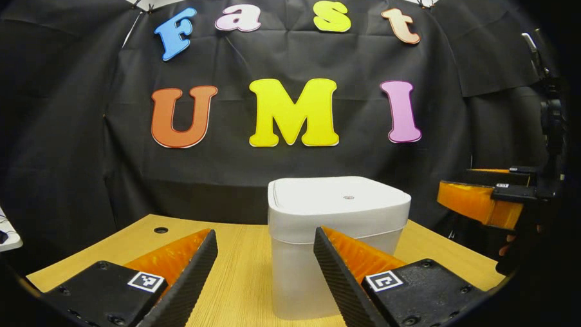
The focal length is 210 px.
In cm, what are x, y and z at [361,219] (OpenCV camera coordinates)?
(8.0, 7.2, 21.4)

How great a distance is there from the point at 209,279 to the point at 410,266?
456 millimetres

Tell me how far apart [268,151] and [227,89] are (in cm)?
31.2

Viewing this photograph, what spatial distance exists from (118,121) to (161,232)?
0.59m

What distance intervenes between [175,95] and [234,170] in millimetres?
428

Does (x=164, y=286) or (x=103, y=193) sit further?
(x=103, y=193)

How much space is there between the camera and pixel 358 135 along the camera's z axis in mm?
730

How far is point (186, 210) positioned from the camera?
713 mm

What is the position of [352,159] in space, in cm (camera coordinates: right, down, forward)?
(23.3, -1.2, 74.1)

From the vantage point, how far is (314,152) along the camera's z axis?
2.434 feet

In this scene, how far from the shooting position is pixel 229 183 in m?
0.72

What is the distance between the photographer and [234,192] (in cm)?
72.2

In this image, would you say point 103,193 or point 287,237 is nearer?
point 287,237

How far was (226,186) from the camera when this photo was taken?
71.9 cm

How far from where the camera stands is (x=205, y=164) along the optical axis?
2.337ft

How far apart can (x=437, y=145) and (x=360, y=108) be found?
0.39m

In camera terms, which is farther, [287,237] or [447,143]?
[447,143]

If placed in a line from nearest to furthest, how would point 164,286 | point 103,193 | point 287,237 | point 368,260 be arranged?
point 164,286
point 368,260
point 287,237
point 103,193

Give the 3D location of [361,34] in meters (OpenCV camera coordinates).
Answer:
(0.355, -0.663, 0.738)

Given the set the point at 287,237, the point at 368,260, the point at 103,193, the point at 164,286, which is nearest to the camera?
the point at 164,286

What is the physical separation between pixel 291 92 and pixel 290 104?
0.06 m

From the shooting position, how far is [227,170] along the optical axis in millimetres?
720

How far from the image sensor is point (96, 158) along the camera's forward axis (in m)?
0.61
